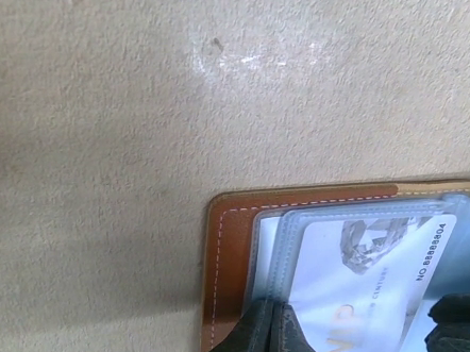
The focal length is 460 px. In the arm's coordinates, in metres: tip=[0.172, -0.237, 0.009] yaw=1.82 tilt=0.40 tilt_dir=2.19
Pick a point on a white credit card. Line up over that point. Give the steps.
White credit card: at (369, 258)
Spot straight below the gripper: (264, 294)
Gap right in the image ≈ 0.033 m
Gap up in the image ≈ 0.013 m
Image right, in the arm's axes = (cos(yaw), sin(yaw)) = (cos(1.82), sin(1.82)) = (-0.247, 0.969)
Image up, in the arm's axes = (-sin(yaw), cos(yaw)) = (-0.969, -0.247)
Move = gap right × image right + gap up × image up = 0.033 × (-0.247, 0.969) + 0.013 × (-0.969, -0.247) = (-0.021, 0.029) m
Target = tip + move = (0.172, -0.237) + (-0.021, 0.029) = (0.151, -0.208) m
Distance to move = √((-0.021)² + 0.029²) = 0.036 m
Lined up before moving (within 0.02 m)? 0.036 ≥ 0.02, so no
